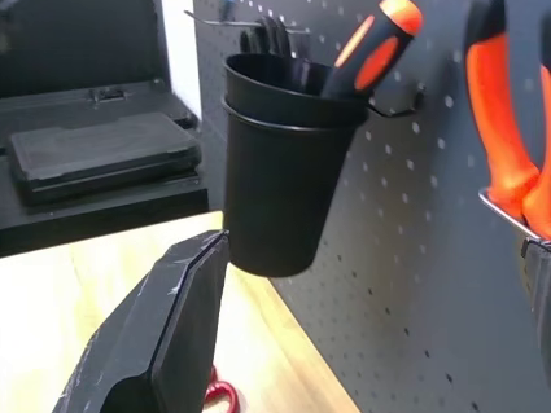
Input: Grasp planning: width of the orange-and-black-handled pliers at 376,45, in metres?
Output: 0.025m
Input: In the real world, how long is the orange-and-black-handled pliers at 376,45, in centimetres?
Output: Somewhere around 5.8cm.
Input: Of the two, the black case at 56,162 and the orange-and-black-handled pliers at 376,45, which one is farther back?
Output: Looks like the black case.
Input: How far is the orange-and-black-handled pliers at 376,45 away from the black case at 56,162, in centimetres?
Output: Around 87.6cm, point to point.
